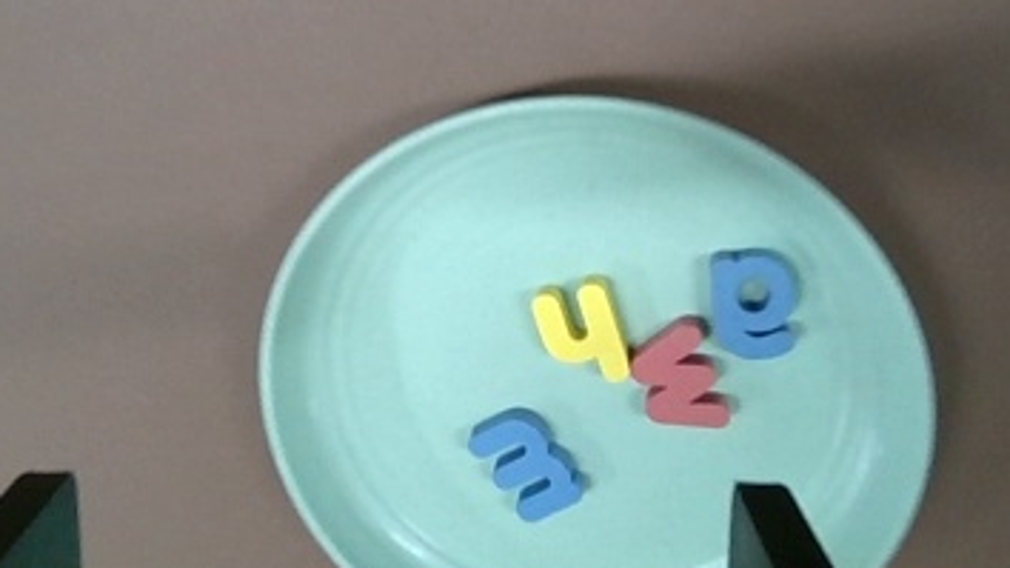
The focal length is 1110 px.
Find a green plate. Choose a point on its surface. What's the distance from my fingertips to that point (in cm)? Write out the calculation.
Where the fingertips would meet: pixel (407, 539), depth ≈ 16.4 cm
Green plate: pixel (400, 338), depth ≈ 35.6 cm
Ahead = object depth - fingertip depth = 35.6 - 16.4 = 19.2 cm
Right of the fingertips ≈ -1.4 cm
Down from the fingertips ≈ 0.8 cm
Straight-line distance = sqrt(ahead^2 + right^2 + down^2) = sqrt(19.2^2 + (-1.4)^2 + 0.8^2) = 19.3 cm
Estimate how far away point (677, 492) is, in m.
0.353
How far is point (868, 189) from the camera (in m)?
0.320
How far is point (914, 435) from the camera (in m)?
0.314
